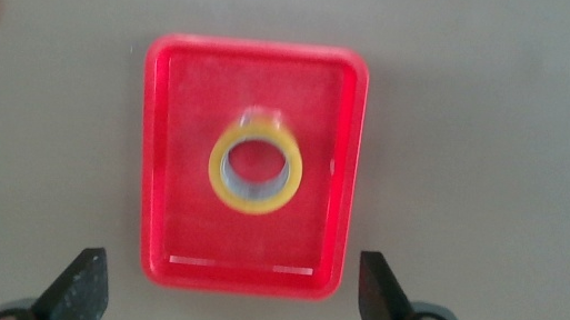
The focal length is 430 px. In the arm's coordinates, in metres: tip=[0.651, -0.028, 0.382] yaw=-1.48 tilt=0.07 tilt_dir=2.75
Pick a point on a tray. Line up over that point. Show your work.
Tray: pixel (173, 203)
Going straight down, the gripper lands at: (263, 99)
Error right in the image ≈ -0.121 m
Error up in the image ≈ -0.142 m
Image right, in the arm's axes = (cos(yaw), sin(yaw)) = (cos(-1.48), sin(-1.48)) = (0.091, -0.996)
Image up, in the arm's axes = (-sin(yaw), cos(yaw)) = (0.996, 0.091)
Move = error right × image right + error up × image up = -0.121 × (0.091, -0.996) + (-0.142) × (0.996, 0.091) = (-0.152, 0.108) m
New position = tip + move = (0.651, -0.028) + (-0.152, 0.108) = (0.499, 0.080) m
Length of the move = √((-0.152)² + 0.108²) = 0.186 m
Lined up before the move (within 0.02 m)? 0.186 ≥ 0.02, so no
